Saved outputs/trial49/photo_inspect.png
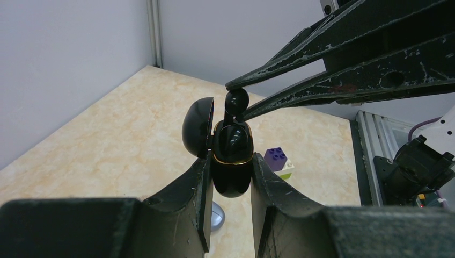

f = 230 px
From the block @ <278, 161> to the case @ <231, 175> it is 35 centimeters.
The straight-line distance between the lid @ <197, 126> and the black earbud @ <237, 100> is 3 centimeters.
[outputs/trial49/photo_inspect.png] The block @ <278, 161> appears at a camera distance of 46 centimeters.
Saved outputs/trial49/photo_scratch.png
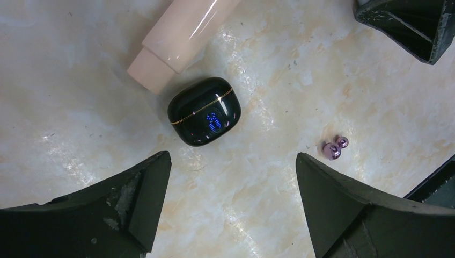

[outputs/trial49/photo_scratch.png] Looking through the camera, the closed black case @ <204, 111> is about 17 centimeters away.
